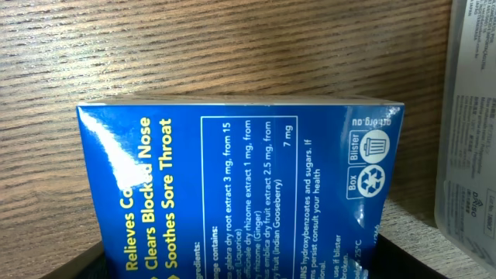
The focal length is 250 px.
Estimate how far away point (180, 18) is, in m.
0.081
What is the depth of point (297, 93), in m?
0.090
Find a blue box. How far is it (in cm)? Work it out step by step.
Pixel: (240, 183)
Opposite edges: (91, 187), (388, 187)
Size in pixels = 388 - 91 = 297 px
Real size ≈ 7.6 cm
Depth = focal length · real size / size in pixels = 250 · 7.6 / 297 = 6.4 cm
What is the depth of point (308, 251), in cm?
6.8
